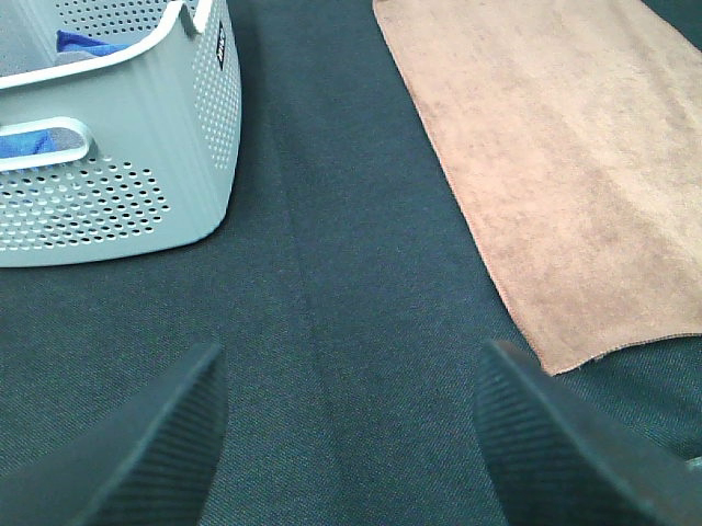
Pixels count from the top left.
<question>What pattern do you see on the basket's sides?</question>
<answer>Rows of small holes.</answer>
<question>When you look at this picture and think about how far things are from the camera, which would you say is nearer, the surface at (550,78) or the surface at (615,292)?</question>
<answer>surface at (615,292)</answer>
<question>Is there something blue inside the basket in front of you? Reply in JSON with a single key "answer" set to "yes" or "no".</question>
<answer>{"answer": "yes"}</answer>
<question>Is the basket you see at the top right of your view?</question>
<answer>No, it's at the top left.</answer>
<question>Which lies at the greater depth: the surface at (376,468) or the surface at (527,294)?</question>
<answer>surface at (527,294)</answer>
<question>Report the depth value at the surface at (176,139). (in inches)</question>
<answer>15.6</answer>
